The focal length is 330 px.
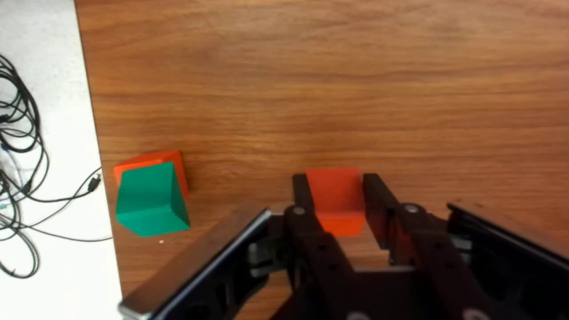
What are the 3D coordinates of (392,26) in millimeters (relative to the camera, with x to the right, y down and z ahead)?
(59, -74, 178)

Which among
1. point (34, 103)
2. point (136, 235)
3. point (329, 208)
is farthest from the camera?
point (34, 103)

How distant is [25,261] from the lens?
1000mm

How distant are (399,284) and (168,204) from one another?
11.2cm

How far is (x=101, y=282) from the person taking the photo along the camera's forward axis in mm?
1003

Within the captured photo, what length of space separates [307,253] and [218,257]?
27 mm

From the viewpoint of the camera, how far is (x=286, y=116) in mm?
192

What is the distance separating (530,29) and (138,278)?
280mm

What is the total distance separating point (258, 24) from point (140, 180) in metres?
0.106

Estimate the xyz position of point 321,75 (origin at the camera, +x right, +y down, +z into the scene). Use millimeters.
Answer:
(21, -49, 186)

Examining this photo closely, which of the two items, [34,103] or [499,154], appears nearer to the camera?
[499,154]

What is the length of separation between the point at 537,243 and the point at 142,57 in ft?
0.665

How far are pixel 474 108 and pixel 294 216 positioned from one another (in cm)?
13.0

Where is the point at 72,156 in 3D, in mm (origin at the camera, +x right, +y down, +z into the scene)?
(-595, -13, 916)

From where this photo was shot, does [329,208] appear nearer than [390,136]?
Yes

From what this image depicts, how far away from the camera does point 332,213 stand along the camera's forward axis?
0.159m

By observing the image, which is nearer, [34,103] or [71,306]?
[34,103]

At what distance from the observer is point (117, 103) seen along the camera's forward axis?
0.196 m

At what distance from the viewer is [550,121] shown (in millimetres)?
183

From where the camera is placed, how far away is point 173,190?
0.165 metres

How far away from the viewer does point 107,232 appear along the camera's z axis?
37.91 inches

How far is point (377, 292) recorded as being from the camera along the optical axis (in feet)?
0.280

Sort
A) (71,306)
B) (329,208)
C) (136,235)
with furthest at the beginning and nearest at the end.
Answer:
(71,306) → (136,235) → (329,208)
